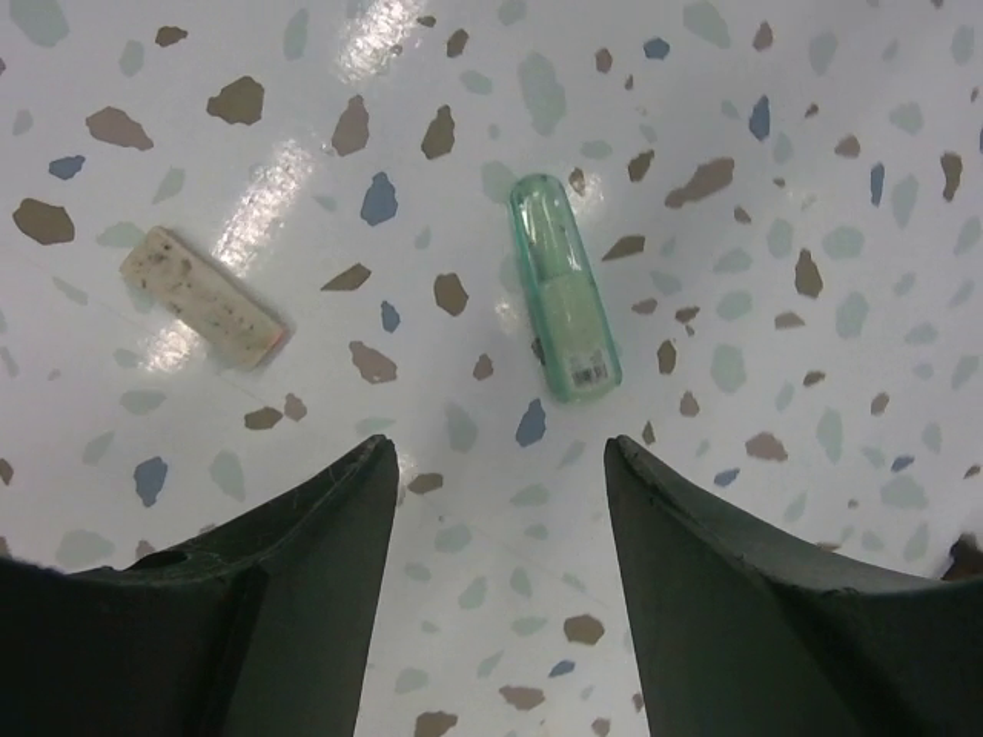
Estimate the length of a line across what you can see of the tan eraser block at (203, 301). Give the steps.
Real size: about 2.3 cm
Edges: (186, 323), (227, 272)
Size in pixels = sqrt((227 - 186)^2 + (323 - 272)^2) = 65 px
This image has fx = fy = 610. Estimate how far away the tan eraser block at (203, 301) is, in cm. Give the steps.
Distance = focal length * real size / size in pixels = 610 * 2.3 / 65 = 21.6 cm
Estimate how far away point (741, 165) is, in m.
0.236
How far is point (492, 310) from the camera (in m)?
0.232
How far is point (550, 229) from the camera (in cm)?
22.0
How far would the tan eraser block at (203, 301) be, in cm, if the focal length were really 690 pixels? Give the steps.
Distance = focal length * real size / size in pixels = 690 * 2.3 / 65 = 24.4 cm
